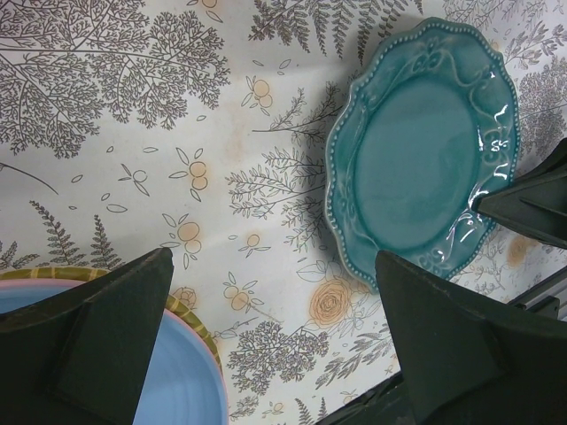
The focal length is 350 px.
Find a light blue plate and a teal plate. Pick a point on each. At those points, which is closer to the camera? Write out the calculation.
Light blue plate: pixel (183, 393), depth ≈ 19.3 cm
Teal plate: pixel (423, 137), depth ≈ 26.7 cm
Comparison: 19.3 < 26.7
Answer: light blue plate
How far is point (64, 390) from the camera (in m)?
0.075
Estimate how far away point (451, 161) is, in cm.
28.7
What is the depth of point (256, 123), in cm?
20.9
